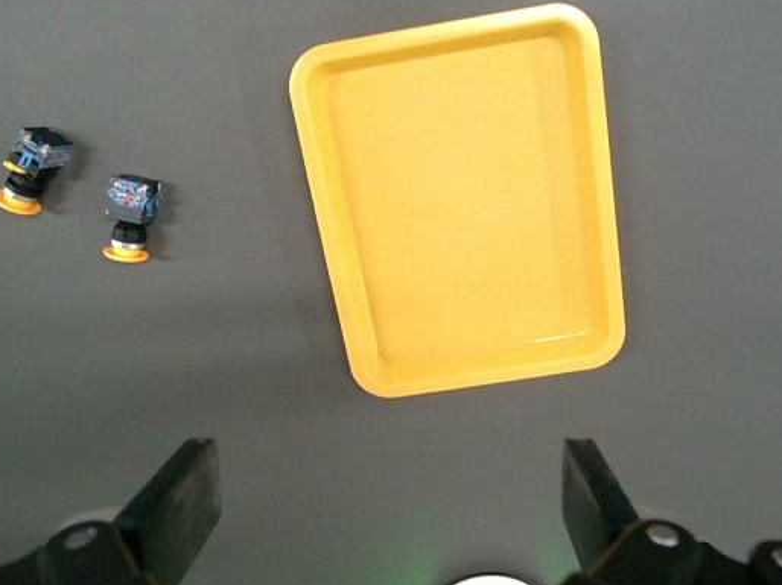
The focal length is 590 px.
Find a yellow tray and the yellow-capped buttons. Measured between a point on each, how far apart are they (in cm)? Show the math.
Yellow tray: pixel (458, 199), depth ≈ 55.2 cm
Yellow-capped buttons: pixel (31, 167), depth ≈ 52.7 cm
Gap in the image plane ≈ 38.8 cm
Depth gap = 55.2 - 52.7 = 2.5 cm
Distance = sqrt(gap in the image plane^2 + depth gap^2) = sqrt(38.8^2 + 2.5^2) = 38.9 cm
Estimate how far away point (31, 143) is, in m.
0.522
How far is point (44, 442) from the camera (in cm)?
63.7
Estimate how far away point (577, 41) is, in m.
0.492
